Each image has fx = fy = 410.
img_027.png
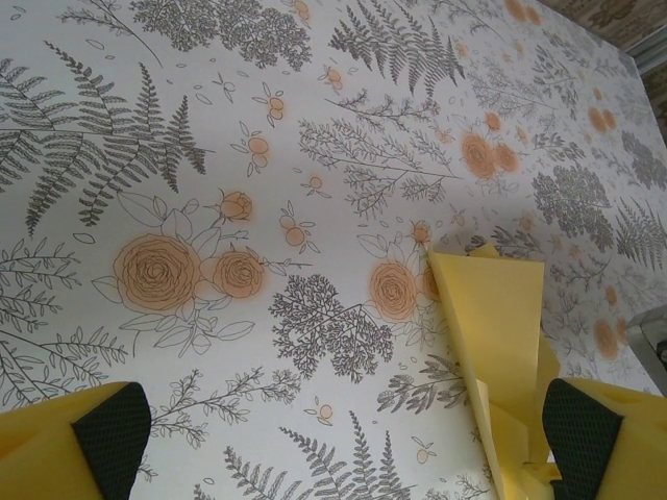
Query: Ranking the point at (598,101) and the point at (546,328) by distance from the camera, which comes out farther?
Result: The point at (598,101).
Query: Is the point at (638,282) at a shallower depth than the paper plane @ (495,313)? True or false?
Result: False.
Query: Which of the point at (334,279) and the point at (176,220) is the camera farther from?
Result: The point at (334,279).
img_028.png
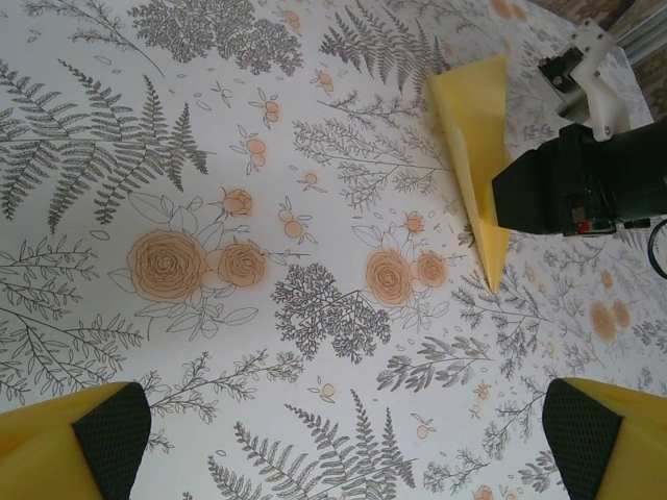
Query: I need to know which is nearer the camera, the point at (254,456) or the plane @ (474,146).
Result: The point at (254,456).
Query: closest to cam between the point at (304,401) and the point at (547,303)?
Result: The point at (304,401).
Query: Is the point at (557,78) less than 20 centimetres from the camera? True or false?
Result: False.
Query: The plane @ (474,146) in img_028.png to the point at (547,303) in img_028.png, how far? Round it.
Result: Approximately 16 centimetres.
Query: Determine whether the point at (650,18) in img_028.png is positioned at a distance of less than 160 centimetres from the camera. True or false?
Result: True.
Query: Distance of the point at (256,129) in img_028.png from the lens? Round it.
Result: Approximately 27 centimetres.
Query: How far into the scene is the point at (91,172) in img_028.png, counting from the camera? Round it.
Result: Approximately 22 centimetres.
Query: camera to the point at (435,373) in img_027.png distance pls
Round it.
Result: Approximately 27 centimetres.
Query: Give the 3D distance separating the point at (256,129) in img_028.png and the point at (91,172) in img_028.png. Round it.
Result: Approximately 11 centimetres.
